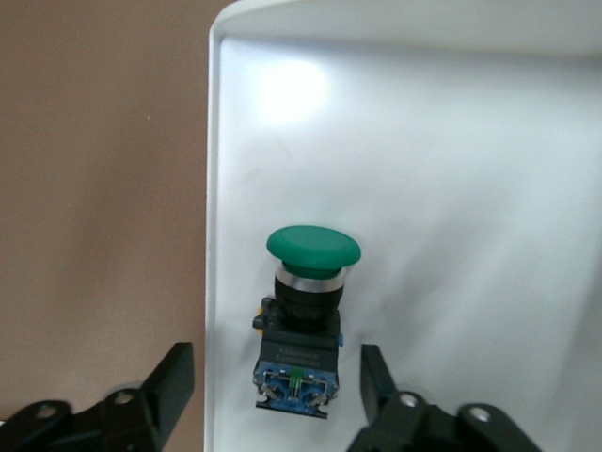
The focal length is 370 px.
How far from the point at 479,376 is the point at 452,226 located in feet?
0.314

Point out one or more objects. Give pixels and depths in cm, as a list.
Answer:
- button (307,314): 17.5 cm

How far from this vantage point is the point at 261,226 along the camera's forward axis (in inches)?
8.25

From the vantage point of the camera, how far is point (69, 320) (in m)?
0.280

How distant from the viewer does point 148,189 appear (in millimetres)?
251

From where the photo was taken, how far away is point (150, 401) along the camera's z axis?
116 mm

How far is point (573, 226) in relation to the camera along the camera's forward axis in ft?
0.640

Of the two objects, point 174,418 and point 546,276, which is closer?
point 174,418

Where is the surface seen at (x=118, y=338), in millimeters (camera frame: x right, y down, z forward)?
(-143, 86, 281)

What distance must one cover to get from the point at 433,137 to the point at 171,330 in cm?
22.6

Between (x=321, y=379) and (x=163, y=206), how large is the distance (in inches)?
6.28

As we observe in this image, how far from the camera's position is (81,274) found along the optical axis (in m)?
0.270

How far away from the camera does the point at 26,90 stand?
24.1cm

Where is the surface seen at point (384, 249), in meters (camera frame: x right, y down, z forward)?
(0.046, 0.012, 0.206)

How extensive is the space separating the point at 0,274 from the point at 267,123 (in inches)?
9.57

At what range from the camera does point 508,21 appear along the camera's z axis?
179mm

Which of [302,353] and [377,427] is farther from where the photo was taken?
[302,353]

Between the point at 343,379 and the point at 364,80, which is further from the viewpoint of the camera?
the point at 343,379
